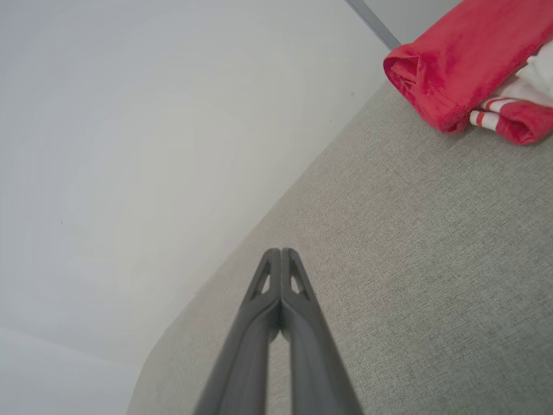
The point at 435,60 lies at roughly 23.9 cm from the camera.
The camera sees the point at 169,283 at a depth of 80.4 cm.
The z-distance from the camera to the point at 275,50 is 56.5 cm.
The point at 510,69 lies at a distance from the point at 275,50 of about 46.0 cm.
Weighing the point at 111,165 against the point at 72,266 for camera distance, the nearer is the point at 111,165.
